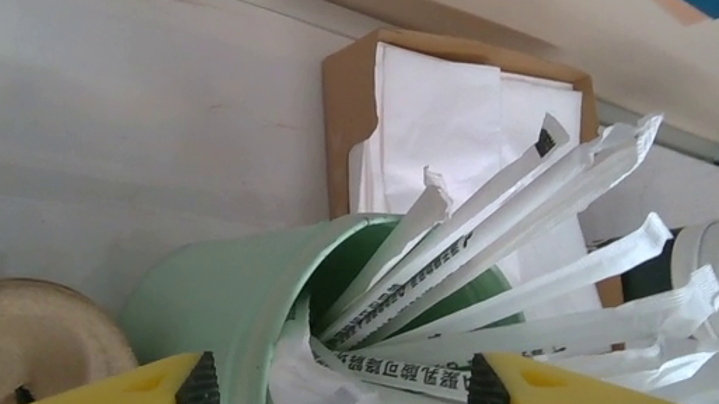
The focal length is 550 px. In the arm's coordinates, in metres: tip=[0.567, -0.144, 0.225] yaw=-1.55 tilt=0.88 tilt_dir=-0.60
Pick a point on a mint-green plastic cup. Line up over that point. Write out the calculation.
Mint-green plastic cup: at (213, 317)
Where the gripper would land: (95, 334)
Error right in the picture ≈ 0.011 m
Error up in the picture ≈ 0.009 m
Picture right, in the arm's axes = (cos(yaw), sin(yaw)) = (cos(-1.55), sin(-1.55)) = (0.021, -1.000)
Picture up, in the arm's axes = (-sin(yaw), cos(yaw)) = (1.000, 0.021)
Move = error right × picture right + error up × picture up = 0.011 × (0.021, -1.000) + 0.009 × (1.000, 0.021) = (0.009, -0.011) m
Target = tip + move = (0.567, -0.144) + (0.009, -0.011) = (0.576, -0.155) m
Length of the move = √(0.009² + (-0.011)²) = 0.014 m
Lined up already (within 0.02 m)? 0.014 < 0.02, so yes
